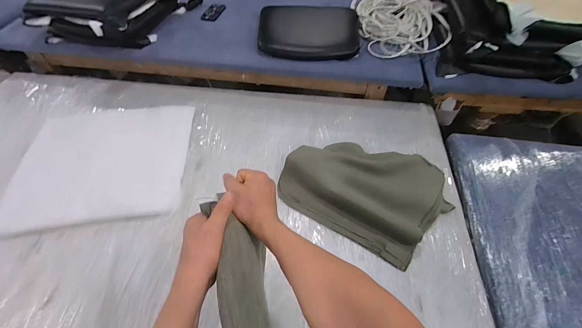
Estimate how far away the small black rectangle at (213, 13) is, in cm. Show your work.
Edge pixels: (200, 19), (225, 5)
Physical size ≈ 14.7 cm
Apparent size = √((225 - 200)² + (19 - 5)²) = 29 px
Focal length ≈ 270 px
Distance = focal length · physical size / apparent size = 270 · 14.7 / 29 = 136.9 cm
